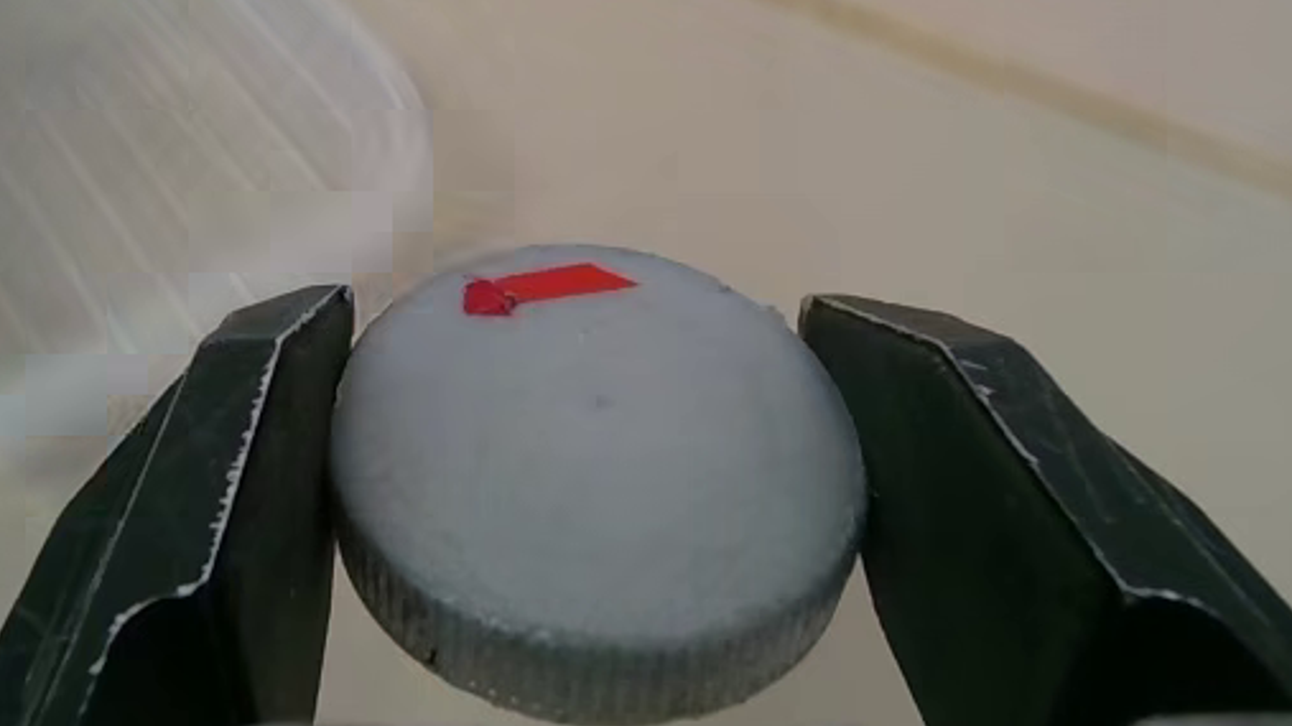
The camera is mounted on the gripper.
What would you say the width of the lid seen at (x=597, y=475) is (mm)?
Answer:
~42 millimeters
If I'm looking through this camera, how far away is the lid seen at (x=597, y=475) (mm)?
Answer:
~78 millimeters
